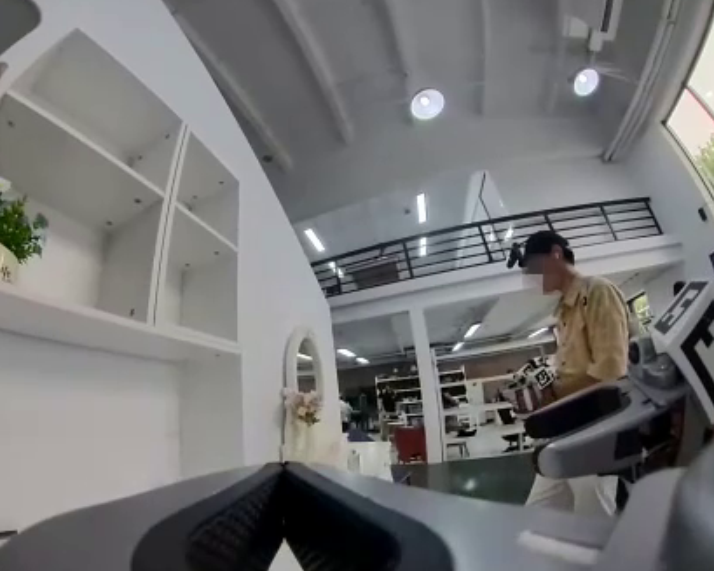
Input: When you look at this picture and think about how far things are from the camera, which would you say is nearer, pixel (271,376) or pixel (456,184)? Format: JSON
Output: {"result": "pixel (271,376)"}
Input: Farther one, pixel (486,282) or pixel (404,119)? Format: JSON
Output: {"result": "pixel (404,119)"}
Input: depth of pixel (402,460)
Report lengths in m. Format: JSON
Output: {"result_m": 3.70}
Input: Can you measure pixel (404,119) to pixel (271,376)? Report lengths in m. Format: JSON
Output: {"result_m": 5.40}
